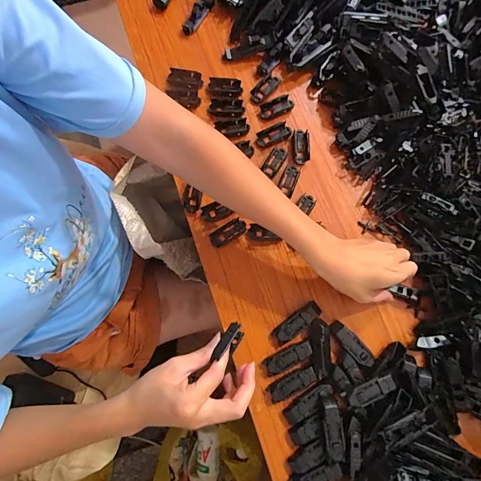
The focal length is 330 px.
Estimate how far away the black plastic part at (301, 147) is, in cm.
45.5
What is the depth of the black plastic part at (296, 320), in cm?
40.5
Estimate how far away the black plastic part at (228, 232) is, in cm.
43.0
